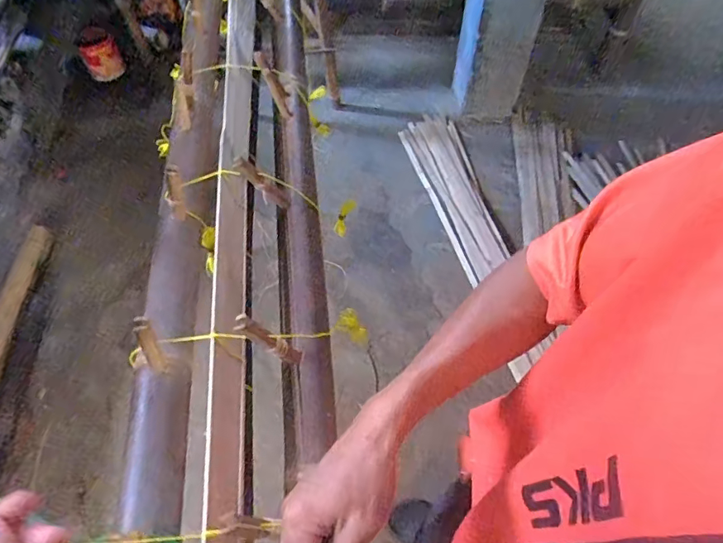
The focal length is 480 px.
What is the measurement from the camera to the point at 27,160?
1528mm

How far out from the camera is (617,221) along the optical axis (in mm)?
317

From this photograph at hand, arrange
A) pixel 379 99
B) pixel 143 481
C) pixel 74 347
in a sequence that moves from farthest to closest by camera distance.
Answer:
pixel 379 99, pixel 74 347, pixel 143 481

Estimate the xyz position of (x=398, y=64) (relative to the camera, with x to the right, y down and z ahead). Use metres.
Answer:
(0.126, -0.709, 1.628)

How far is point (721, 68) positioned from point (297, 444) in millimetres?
1590

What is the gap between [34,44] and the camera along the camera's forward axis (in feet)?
5.434

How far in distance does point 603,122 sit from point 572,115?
103 millimetres

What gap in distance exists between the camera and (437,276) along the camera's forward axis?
1.443 metres

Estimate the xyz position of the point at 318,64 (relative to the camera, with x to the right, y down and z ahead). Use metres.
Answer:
(-0.158, -0.754, 1.732)

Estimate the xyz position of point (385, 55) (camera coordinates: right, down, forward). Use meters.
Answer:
(0.083, -0.738, 1.625)

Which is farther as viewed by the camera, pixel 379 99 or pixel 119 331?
pixel 379 99

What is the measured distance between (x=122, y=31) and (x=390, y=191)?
1251mm

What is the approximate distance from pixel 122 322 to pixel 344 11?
1319 millimetres

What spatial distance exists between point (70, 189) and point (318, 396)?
1592 millimetres

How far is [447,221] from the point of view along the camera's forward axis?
153.9 cm

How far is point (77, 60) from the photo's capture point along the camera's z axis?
179.0 centimetres

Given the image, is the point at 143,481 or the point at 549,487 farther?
the point at 143,481

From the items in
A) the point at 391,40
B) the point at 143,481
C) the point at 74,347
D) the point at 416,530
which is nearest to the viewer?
the point at 143,481

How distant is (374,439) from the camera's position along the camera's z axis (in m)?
0.311

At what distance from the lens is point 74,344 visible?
133.8 cm

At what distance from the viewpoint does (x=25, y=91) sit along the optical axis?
5.437 feet

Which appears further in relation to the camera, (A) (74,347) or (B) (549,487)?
(A) (74,347)

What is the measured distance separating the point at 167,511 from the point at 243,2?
65.6 centimetres
